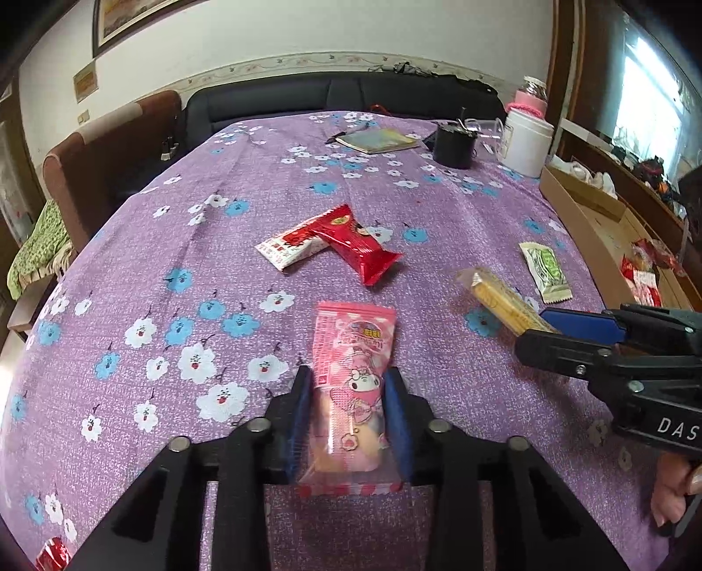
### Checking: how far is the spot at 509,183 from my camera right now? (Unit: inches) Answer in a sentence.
The estimated depth of the spot at 509,183 from the camera is 12 inches.

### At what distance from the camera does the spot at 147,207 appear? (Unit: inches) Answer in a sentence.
The distance between the lens and the spot at 147,207 is 9 inches.

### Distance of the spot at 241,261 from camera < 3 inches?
no

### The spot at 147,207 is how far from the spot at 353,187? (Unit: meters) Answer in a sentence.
The straight-line distance between the spot at 353,187 and the spot at 147,207 is 0.24 meters.

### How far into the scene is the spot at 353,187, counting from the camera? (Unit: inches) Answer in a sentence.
From where the picture was taken, the spot at 353,187 is about 10 inches away.

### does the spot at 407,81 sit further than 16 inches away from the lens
yes

